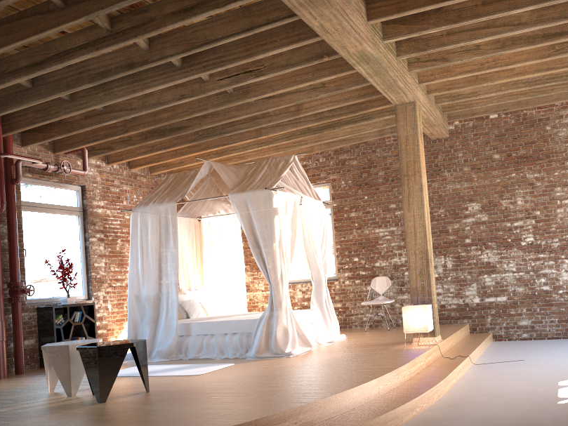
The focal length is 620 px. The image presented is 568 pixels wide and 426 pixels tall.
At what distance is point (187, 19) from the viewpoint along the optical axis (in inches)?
223

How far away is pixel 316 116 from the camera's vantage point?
9533 millimetres

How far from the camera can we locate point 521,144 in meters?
9.99

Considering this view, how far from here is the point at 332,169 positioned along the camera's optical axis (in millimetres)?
11306

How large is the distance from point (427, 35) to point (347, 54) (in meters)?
1.39

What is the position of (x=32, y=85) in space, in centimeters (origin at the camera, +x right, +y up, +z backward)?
(-284, 143, -714)

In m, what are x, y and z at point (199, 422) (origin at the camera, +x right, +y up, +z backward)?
(-0.58, -1.43, -4.17)

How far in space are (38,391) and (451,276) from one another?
671cm

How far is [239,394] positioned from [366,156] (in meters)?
6.71

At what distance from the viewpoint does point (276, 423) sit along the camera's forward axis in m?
4.24

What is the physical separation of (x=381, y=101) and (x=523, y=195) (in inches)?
113

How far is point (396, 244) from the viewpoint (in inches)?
422

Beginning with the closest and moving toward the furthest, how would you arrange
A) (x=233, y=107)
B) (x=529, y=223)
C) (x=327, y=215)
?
(x=233, y=107), (x=529, y=223), (x=327, y=215)

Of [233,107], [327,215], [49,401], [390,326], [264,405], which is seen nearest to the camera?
[264,405]

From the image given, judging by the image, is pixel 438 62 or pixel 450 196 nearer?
pixel 438 62

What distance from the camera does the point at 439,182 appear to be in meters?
10.5

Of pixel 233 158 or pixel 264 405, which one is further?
pixel 233 158

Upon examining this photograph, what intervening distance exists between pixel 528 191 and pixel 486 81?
2299 mm

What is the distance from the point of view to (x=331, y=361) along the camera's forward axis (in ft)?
22.1

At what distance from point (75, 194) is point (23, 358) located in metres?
2.80

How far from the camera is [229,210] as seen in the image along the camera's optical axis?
1009 cm

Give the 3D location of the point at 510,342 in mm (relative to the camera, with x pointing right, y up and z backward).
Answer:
(3565, -2041, -9570)

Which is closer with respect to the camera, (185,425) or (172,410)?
(185,425)
